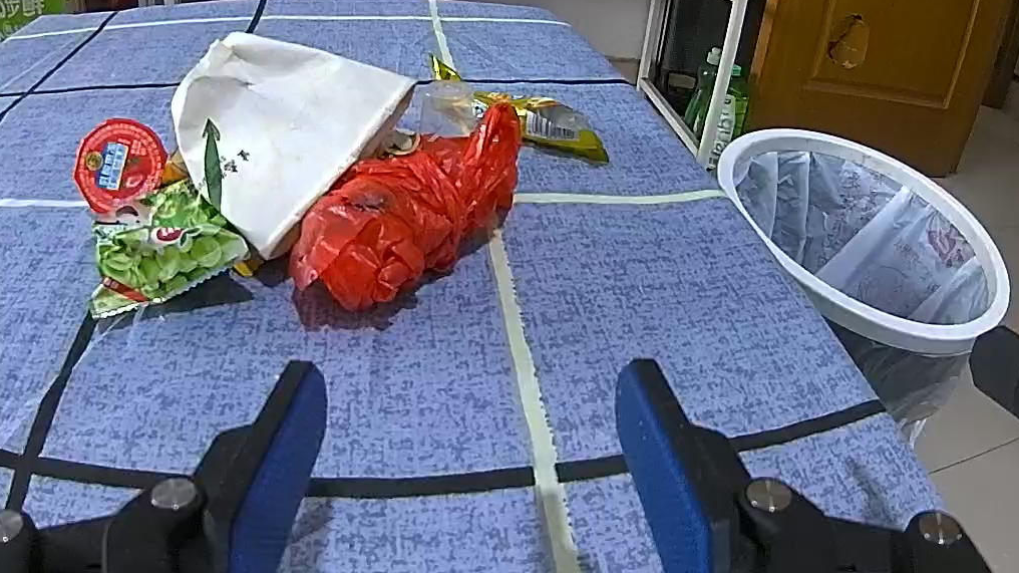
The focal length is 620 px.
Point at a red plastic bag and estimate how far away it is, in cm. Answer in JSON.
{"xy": [401, 216], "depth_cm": 22.1}
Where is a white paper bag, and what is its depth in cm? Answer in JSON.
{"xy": [295, 112], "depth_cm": 24.1}
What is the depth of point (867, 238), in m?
0.444
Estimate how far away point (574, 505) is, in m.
0.167
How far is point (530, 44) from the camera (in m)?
0.517
